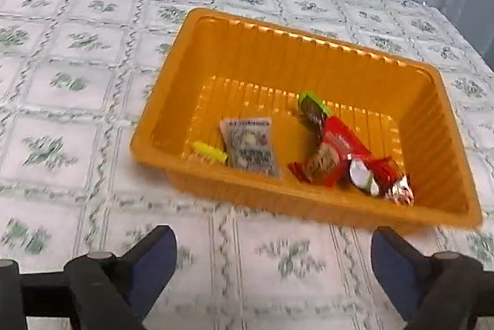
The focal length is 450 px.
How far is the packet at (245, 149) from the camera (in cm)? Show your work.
True size ~ 3.9 cm
Edge pixels: (227, 152), (271, 145)
Apparent size = sqrt((271 - 227)**2 + (152 - 145)**2) = 45 px
Distance = focal length * true size / apparent size = 450 * 3.9 / 45 = 39.0 cm
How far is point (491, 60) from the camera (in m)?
1.008
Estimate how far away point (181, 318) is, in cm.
27.9
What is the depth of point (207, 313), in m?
0.286
